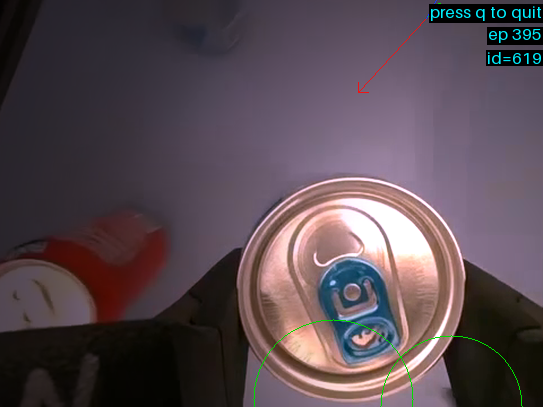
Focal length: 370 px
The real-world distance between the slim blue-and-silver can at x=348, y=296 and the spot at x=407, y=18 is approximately 279 millimetres.
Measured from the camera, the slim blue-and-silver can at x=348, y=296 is 80 millimetres away.
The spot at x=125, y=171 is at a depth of 289 millimetres.
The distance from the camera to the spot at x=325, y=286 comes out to 81 millimetres.
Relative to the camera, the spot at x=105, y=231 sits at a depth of 229 millimetres.
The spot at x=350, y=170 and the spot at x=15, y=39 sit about 262 millimetres from each other.
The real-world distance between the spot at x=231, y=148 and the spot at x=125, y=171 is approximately 82 millimetres.
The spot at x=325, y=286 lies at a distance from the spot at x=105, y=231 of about 185 millimetres.
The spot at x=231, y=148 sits 293 millimetres from the camera.
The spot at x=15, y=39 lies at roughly 278 millimetres from the camera.
